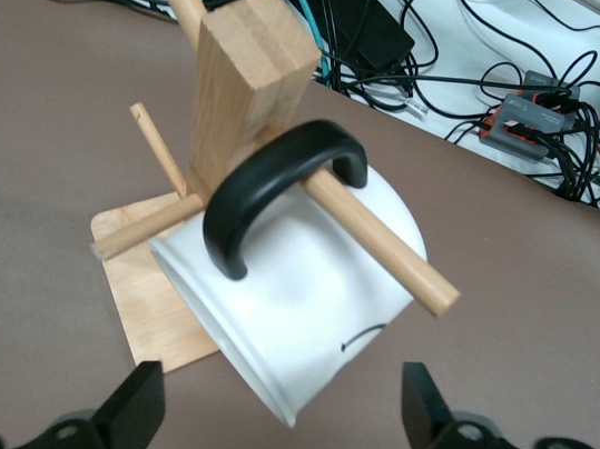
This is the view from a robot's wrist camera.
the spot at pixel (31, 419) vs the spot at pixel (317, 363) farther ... spot at pixel (31, 419)
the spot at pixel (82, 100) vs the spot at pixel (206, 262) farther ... spot at pixel (82, 100)
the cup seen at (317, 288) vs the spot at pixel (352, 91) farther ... spot at pixel (352, 91)
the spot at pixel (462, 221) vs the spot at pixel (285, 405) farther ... spot at pixel (462, 221)
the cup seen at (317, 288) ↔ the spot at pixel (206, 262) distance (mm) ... 40
